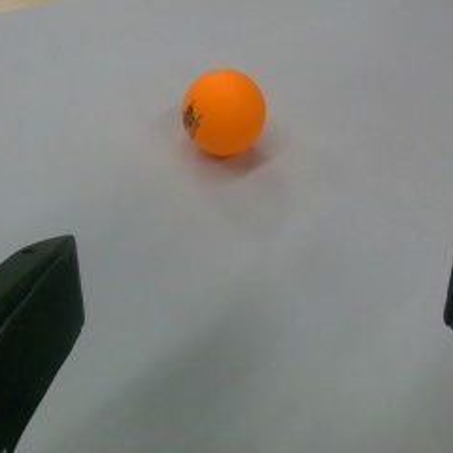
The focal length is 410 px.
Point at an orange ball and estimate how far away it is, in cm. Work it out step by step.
Pixel: (223, 108)
Edges: (224, 68), (224, 155)
Span in pixels = 155 − 68 = 87 px
Real span ≈ 3.9 cm
Depth = focal length × real span / span in pixels = 410 × 3.9 / 87 = 18.4 cm
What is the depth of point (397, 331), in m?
0.160
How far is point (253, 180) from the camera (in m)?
0.201
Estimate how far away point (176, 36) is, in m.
0.271
